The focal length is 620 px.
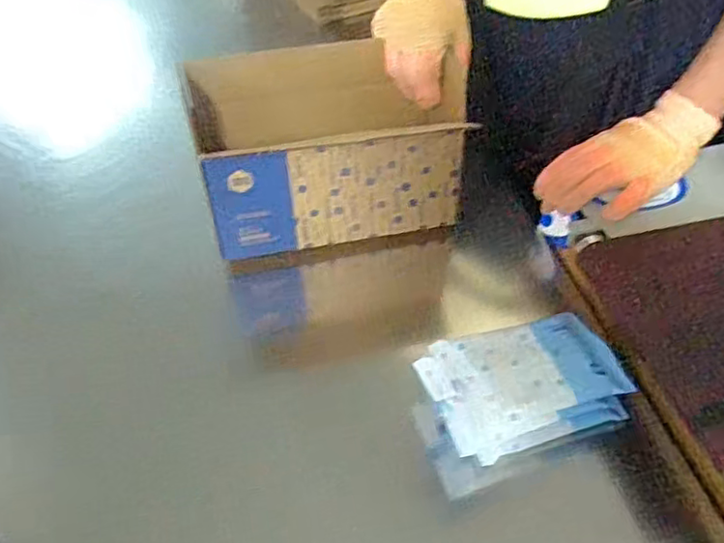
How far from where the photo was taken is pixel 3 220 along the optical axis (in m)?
1.348

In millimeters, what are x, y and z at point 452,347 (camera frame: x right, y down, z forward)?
(72, 60, 490)

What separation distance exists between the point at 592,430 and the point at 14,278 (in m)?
1.357

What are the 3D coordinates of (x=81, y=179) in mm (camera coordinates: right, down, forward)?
(-679, -224, 1500)

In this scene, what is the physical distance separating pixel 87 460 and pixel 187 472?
27.8 centimetres

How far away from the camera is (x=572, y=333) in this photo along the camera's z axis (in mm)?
500

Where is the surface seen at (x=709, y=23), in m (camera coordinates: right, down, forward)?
(0.326, -0.232, 0.579)

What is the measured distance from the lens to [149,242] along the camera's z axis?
5.189ft

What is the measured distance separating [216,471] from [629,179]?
1166mm

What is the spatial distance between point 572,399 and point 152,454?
1293 millimetres

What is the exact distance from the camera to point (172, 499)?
4.647ft

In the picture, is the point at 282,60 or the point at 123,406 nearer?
the point at 282,60

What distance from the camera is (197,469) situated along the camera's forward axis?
4.718 feet

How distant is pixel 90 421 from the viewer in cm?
149.8

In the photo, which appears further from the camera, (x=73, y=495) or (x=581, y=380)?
(x=73, y=495)

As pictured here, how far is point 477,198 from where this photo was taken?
67.3cm

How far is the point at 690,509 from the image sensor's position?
482mm

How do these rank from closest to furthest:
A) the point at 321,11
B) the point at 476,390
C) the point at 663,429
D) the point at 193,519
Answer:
the point at 476,390 < the point at 663,429 < the point at 321,11 < the point at 193,519

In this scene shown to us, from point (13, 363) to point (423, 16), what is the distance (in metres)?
1.280

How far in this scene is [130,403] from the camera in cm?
154.2

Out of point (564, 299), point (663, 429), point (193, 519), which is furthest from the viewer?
point (193, 519)

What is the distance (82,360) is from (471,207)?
1.159 meters

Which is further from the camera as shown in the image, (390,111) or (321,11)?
(321,11)
